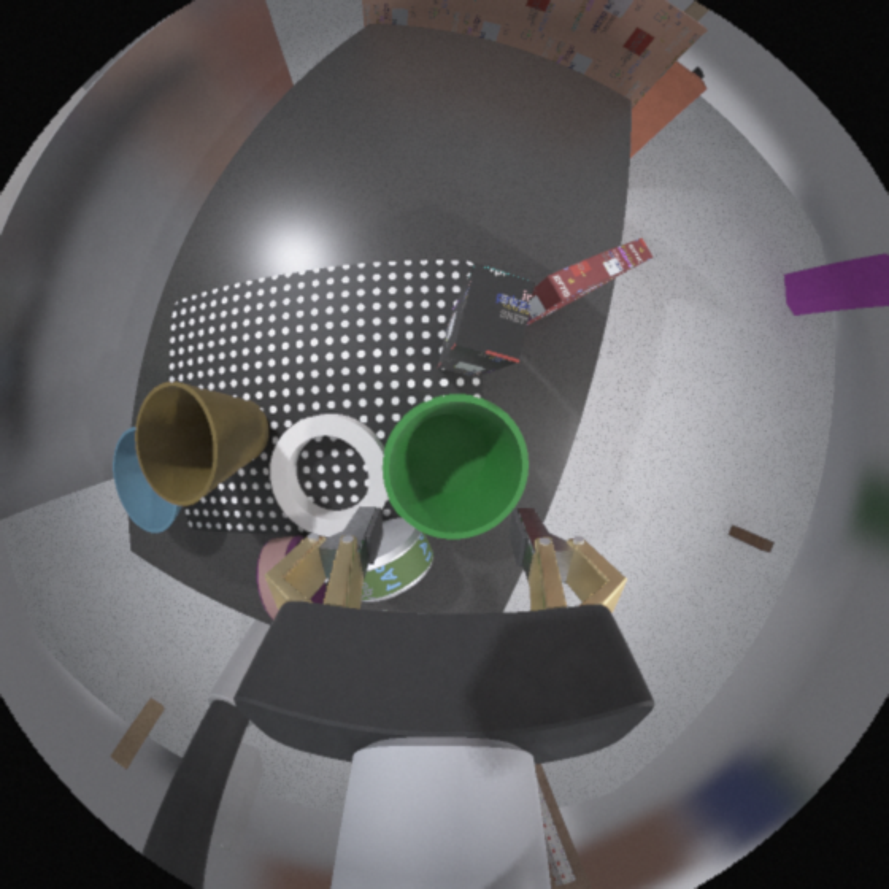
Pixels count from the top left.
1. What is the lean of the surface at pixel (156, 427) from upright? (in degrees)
7
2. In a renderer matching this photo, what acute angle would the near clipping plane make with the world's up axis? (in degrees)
80
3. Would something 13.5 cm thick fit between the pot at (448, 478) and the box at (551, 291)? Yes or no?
No
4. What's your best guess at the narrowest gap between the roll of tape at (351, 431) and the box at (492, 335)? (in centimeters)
8.2
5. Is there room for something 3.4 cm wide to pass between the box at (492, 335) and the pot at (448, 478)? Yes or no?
No
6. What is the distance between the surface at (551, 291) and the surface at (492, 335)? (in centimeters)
5.1
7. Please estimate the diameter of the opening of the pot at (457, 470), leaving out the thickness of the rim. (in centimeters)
9.6
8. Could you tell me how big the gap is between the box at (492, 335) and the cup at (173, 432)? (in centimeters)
15.7
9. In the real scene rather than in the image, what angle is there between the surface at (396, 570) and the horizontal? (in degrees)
23
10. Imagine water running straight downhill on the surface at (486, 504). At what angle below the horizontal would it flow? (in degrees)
82
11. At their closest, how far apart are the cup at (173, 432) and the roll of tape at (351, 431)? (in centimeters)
1.6
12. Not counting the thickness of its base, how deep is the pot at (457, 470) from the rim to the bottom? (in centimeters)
6.8
